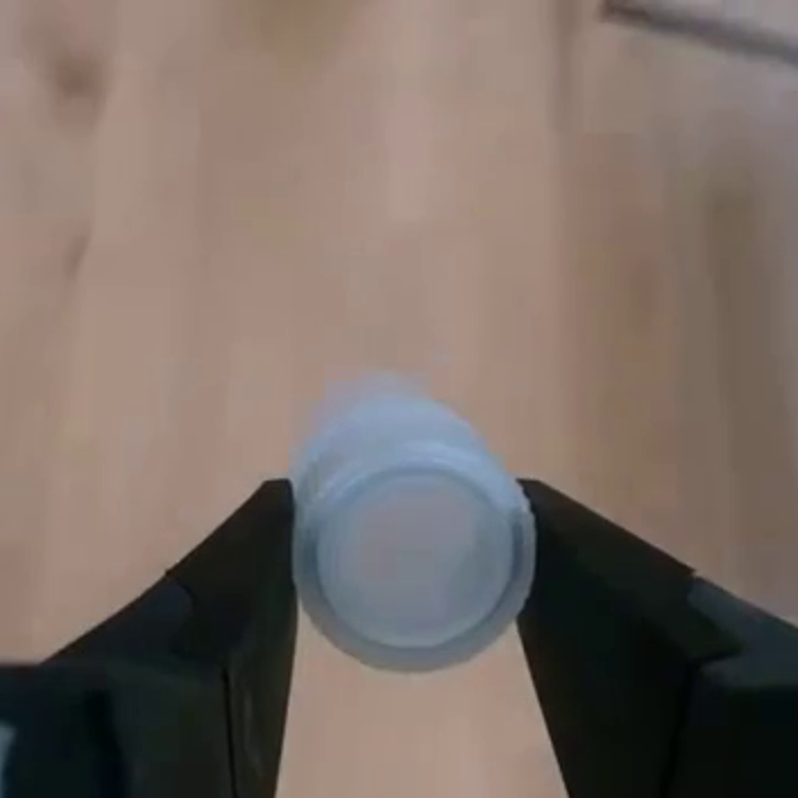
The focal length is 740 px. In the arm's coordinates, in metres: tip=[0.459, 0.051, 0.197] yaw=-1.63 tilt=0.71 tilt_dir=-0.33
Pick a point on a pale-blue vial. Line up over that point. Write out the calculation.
Pale-blue vial: at (409, 533)
Where the gripper would land: (393, 533)
Error right in the picture ≈ -0.003 m
Error up in the picture ≈ -0.002 m
Picture right, in the arm's axes = (cos(yaw), sin(yaw)) = (cos(-1.63), sin(-1.63)) = (-0.059, -0.998)
Picture up, in the arm's axes = (-sin(yaw), cos(yaw)) = (0.998, -0.059)
Move = error right × picture right + error up × picture up = -0.003 × (-0.059, -0.998) + (-0.002) × (0.998, -0.059) = (-0.002, 0.003) m
Goal = tip + move = (0.459, 0.051) + (-0.002, 0.003) = (0.457, 0.054) m
Distance to move = √((-0.002)² + 0.003²) = 0.004 m
Already lined up (within 0.02 m)? 0.004 < 0.02, so yes
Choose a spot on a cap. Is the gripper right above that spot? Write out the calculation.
Cap: at (307, 545)
Where the gripper would land: (393, 533)
Error right in the picture ≈ -0.016 m
Error up in the picture ≈ -0.003 m
Picture right, in the arm's axes = (cos(yaw), sin(yaw)) = (cos(-1.63), sin(-1.63)) = (-0.059, -0.998)
Picture up, in the arm's axes = (-sin(yaw), cos(yaw)) = (0.998, -0.059)
Move = error right × picture right + error up × picture up = -0.016 × (-0.059, -0.998) + (-0.003) × (0.998, -0.059) = (-0.002, 0.016) m
Goal = tip + move = (0.459, 0.051) + (-0.002, 0.016) = (0.457, 0.067) m
Distance to move = √((-0.002)² + 0.016²) = 0.016 m
Lined up (within 0.02 m)? 0.016 < 0.02, so yes
